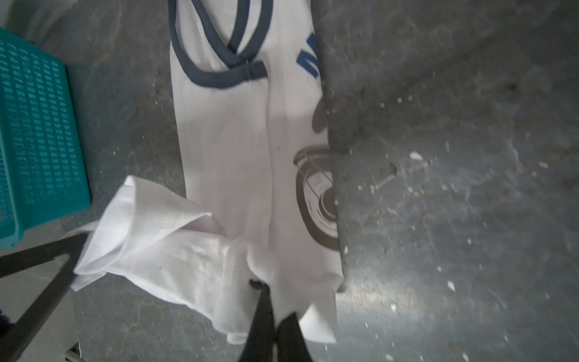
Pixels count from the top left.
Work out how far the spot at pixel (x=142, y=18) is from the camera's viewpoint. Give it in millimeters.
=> 300 mm.
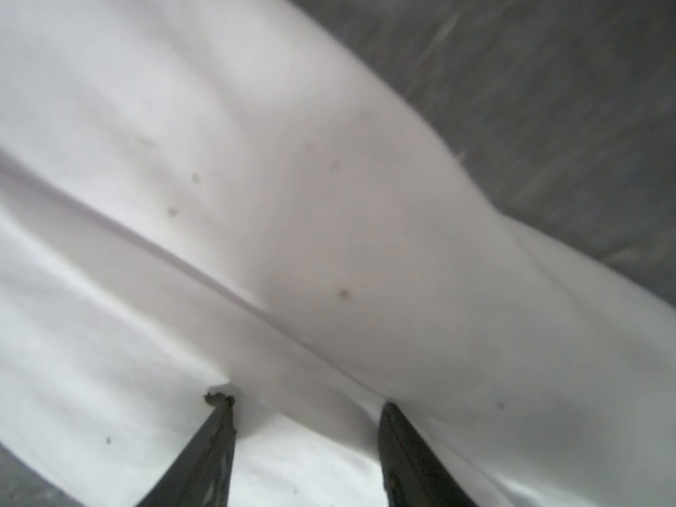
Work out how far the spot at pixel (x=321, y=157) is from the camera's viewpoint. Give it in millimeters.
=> 76 mm.
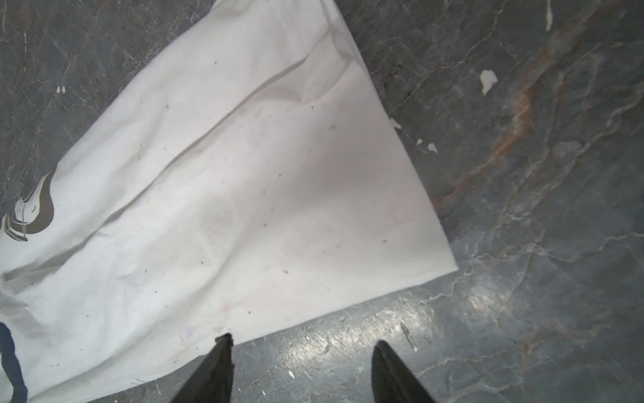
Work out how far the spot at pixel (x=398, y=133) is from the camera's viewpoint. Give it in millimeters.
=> 150 mm.
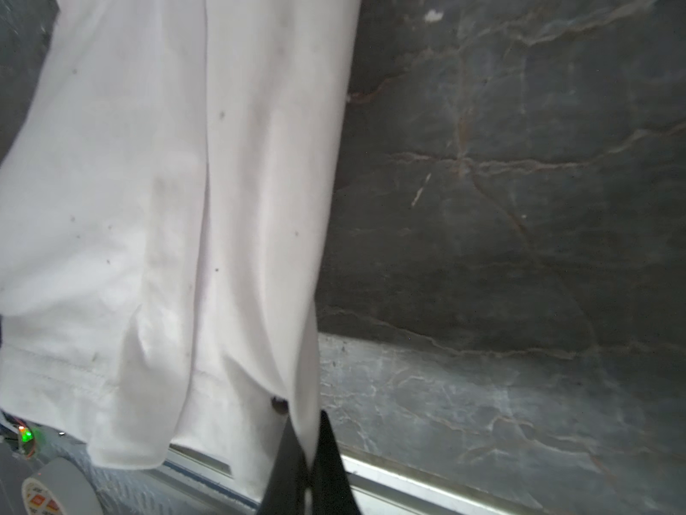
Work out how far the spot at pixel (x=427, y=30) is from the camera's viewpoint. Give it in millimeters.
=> 114 mm.
